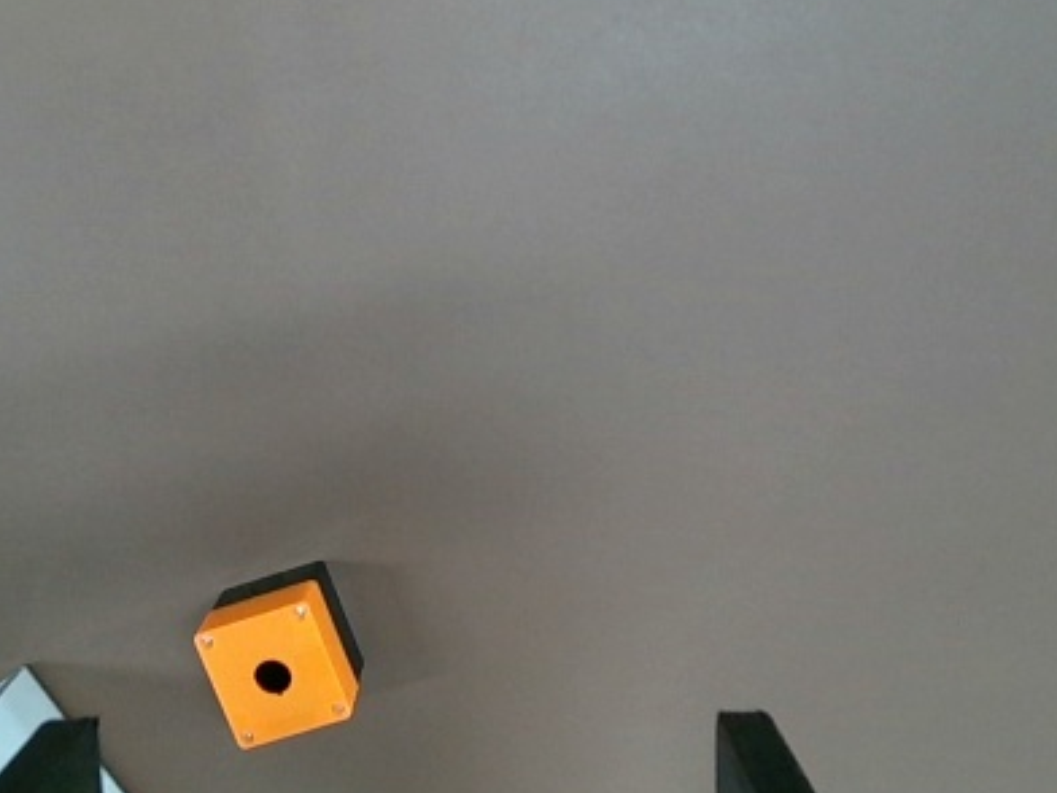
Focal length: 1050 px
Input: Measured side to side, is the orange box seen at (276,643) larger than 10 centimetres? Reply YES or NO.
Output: NO
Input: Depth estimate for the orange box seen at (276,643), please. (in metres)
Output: About 0.599 metres
